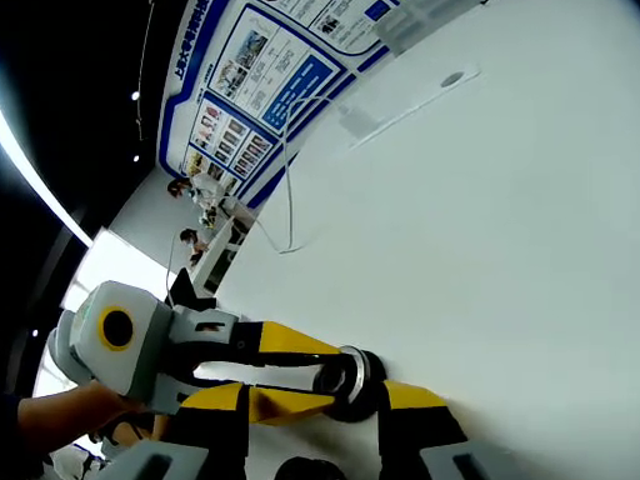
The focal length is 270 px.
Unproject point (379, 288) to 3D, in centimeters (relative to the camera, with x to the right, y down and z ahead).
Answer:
(4.1, 3.3, 17.9)

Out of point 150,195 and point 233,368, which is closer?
point 233,368

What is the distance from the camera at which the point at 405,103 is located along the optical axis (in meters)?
0.37

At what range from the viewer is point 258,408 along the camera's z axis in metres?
0.11

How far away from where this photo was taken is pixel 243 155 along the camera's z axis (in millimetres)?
3031

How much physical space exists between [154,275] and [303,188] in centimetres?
398.7

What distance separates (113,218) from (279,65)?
3.47 metres

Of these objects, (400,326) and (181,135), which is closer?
(400,326)

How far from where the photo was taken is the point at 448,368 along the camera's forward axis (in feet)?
0.33

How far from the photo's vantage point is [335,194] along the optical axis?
0.37 metres

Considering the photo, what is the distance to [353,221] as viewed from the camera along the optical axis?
0.27 meters

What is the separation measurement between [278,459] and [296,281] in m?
0.19

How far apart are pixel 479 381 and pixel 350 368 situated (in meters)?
0.07

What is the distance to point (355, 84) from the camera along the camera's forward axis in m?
1.89

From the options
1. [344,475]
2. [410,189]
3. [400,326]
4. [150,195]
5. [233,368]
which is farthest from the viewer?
[150,195]

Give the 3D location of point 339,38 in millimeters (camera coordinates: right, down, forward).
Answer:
(154, -1532, 1570)

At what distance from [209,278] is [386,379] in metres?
2.13

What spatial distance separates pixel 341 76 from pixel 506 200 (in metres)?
2.18

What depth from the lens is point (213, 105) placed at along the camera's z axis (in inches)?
96.95

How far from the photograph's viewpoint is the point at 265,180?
329.9 cm

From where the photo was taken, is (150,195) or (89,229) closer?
(89,229)

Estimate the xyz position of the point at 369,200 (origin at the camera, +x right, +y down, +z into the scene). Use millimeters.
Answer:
(52, -42, 274)

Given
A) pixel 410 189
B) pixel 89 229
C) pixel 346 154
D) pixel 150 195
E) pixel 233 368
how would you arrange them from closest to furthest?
1. pixel 410 189
2. pixel 233 368
3. pixel 346 154
4. pixel 89 229
5. pixel 150 195
